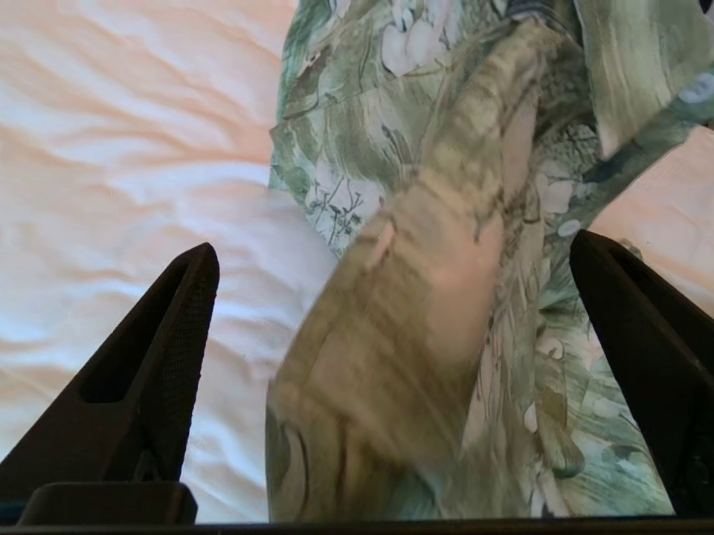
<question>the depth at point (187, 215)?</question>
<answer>35.8 cm</answer>
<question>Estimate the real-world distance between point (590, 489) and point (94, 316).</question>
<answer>35.1 cm</answer>
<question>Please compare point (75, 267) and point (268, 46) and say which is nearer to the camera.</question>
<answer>point (75, 267)</answer>
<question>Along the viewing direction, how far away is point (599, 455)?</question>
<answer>32.9 cm</answer>
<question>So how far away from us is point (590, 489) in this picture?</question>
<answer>32.5 cm</answer>
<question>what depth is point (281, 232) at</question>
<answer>36.6 cm</answer>
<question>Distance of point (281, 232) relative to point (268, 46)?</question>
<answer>18.3 cm</answer>
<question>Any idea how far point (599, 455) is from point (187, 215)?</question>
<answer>33.6 cm</answer>
